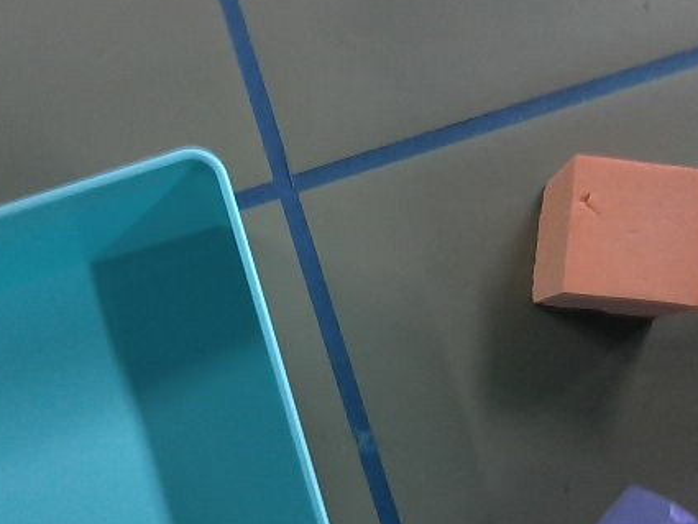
**Question:** Which sits further from the lens, the surface at (624, 135) or the surface at (17, 240)? Answer in a sentence.
**Answer:** In this photo, of the surface at (17, 240) and the surface at (624, 135), the more distant one is the surface at (624, 135).

**Question:** Is the surface at (128, 230) less than 27 inches away from where the picture was taken?
**Answer:** Yep.

**Question:** Distance of the surface at (128, 230) relative to the surface at (624, 135)? Answer in a sentence.
**Answer:** The distance from the surface at (624, 135) to the surface at (128, 230) is 10 inches.

**Question:** Who is nearer to the camera, the surface at (642, 196) or the surface at (652, 82)? Answer in a sentence.
**Answer:** Of the surface at (642, 196) and the surface at (652, 82), the one in front from the camera's view is the surface at (642, 196).

**Question:** Looking at this photo, what's the depth of the surface at (46, 173)? Answer in a sentence.
**Answer:** The surface at (46, 173) sits 16 inches from the camera.

**Question:** If I'm looking through this camera, how far away is the surface at (431, 496)? Answer in a sentence.
**Answer:** The depth of the surface at (431, 496) is 15 inches.

